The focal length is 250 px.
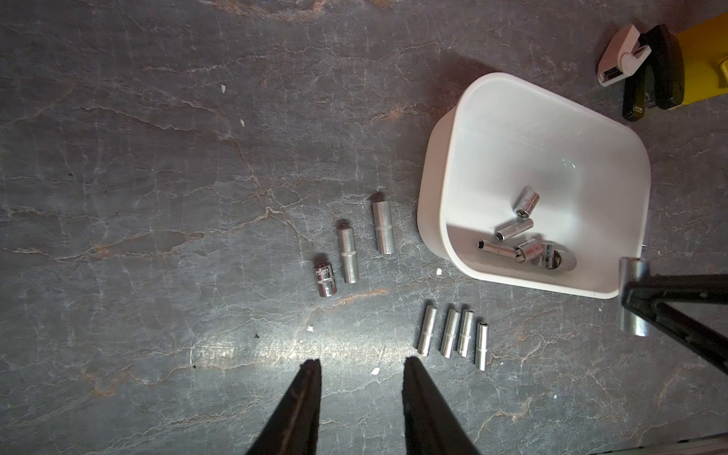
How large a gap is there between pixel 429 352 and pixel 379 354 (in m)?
0.06

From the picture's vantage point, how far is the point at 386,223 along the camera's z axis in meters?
0.24

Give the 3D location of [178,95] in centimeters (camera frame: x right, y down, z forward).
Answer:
(-14.8, -9.9, 20.6)

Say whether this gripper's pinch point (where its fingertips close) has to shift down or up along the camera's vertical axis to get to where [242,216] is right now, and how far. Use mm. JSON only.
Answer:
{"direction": "up", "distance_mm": 58}

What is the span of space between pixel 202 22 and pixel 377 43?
153 millimetres

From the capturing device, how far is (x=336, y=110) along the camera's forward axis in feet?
0.79

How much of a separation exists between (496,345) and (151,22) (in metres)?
0.44

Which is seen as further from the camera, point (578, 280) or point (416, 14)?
point (578, 280)

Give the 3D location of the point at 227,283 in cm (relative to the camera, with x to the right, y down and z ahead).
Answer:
(-11.5, 4.6, 21.9)

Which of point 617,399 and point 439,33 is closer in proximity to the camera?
point 439,33

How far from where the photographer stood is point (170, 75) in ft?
0.67

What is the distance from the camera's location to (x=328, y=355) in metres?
0.24

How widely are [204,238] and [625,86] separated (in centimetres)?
54.4

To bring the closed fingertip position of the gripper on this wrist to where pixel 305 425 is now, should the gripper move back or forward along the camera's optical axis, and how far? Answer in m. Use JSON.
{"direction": "back", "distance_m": 0.023}

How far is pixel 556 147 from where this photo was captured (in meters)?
0.30

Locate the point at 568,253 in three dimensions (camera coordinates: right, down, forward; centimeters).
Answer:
(24.4, 3.0, 30.0)

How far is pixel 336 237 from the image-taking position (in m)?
0.24

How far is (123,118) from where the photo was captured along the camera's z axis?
197 mm

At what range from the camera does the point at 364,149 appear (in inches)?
9.82

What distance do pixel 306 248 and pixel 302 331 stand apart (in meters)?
0.07

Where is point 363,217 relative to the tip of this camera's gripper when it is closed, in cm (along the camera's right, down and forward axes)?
(0.1, -5.8, 15.5)

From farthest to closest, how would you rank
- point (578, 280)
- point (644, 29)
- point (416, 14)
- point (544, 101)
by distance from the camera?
1. point (644, 29)
2. point (578, 280)
3. point (416, 14)
4. point (544, 101)

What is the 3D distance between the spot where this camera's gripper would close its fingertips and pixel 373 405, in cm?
20.2

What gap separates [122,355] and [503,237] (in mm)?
366

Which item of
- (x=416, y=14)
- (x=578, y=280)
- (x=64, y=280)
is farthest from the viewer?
(x=578, y=280)

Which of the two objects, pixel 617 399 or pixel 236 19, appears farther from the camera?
pixel 617 399

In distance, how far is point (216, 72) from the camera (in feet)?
0.70
